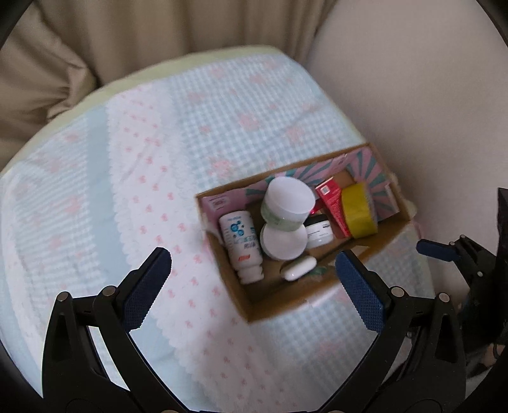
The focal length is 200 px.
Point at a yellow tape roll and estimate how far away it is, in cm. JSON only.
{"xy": [359, 211], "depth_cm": 27.2}
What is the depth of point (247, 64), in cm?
46.2
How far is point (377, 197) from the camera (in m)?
0.318
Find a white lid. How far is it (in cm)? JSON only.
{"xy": [287, 203], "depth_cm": 24.4}
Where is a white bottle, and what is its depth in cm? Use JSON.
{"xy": [241, 245], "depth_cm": 26.4}
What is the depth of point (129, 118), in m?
0.363
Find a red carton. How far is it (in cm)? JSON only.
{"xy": [332, 203], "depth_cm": 31.1}
